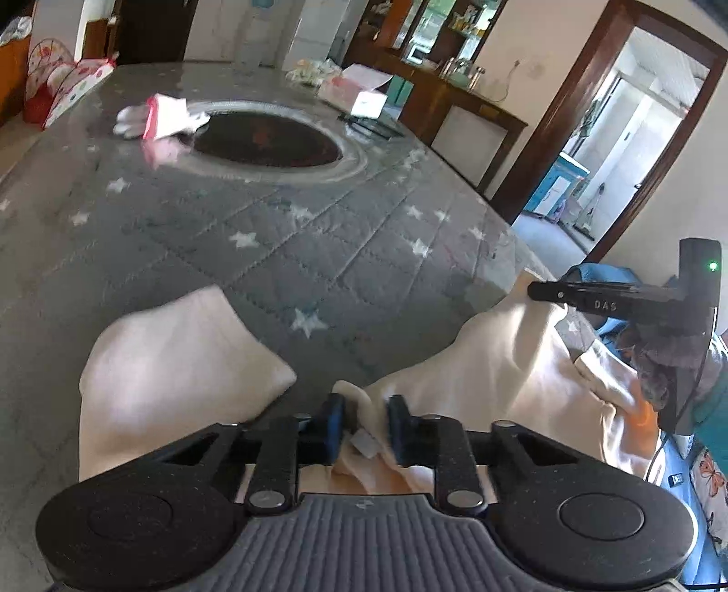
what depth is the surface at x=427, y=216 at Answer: approximately 0.382 metres
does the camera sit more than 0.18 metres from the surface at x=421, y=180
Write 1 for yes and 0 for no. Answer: 1
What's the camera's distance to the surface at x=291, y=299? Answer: approximately 0.221 metres
